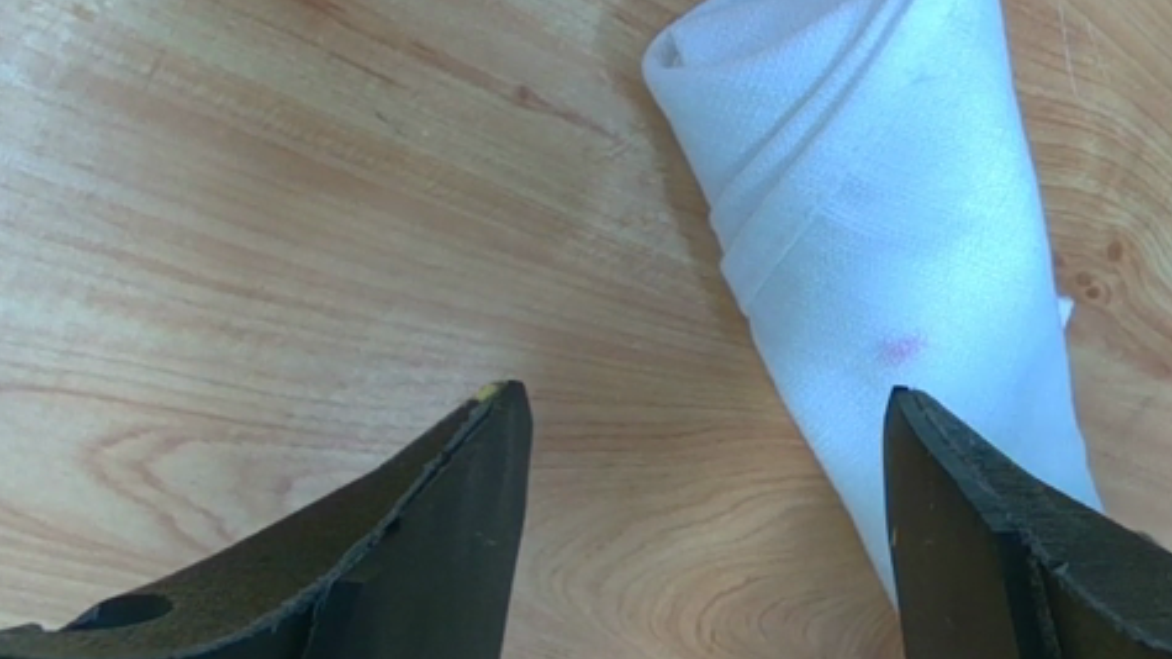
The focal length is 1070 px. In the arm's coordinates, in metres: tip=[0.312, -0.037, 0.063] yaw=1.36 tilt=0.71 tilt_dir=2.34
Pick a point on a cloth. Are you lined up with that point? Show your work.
Cloth: at (830, 75)
Going straight down, the gripper lands at: (569, 286)
Offset right in the picture ≈ 0.034 m
Offset up in the picture ≈ 0.042 m
Picture right, in the arm's axes = (cos(yaw), sin(yaw)) = (cos(1.36), sin(1.36)) = (0.209, 0.978)
Picture up, in the arm's axes = (-sin(yaw), cos(yaw)) = (-0.978, 0.209)
Move = offset right × picture right + offset up × picture up = 0.034 × (0.209, 0.978) + 0.042 × (-0.978, 0.209) = (-0.034, 0.042) m
Goal = tip + move = (0.312, -0.037) + (-0.034, 0.042) = (0.278, 0.005) m
Distance to move = √((-0.034)² + 0.042²) = 0.054 m
Lined up (within 0.02 m)? 0.054 ≥ 0.02, so no
